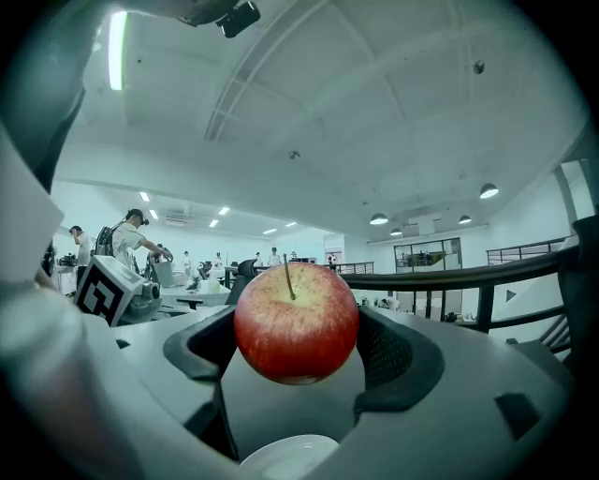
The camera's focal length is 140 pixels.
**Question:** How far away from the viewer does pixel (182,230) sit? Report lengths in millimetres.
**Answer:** Estimated at 5281 millimetres.

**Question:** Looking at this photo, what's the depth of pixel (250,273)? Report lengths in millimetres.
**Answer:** The depth is 1187 millimetres.

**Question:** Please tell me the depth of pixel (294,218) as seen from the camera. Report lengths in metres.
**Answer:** 3.537 metres or so.

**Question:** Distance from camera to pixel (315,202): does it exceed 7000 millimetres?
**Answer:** no

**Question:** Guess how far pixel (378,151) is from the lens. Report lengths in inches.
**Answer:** It's about 107.9 inches away.

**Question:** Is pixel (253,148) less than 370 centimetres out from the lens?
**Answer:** yes

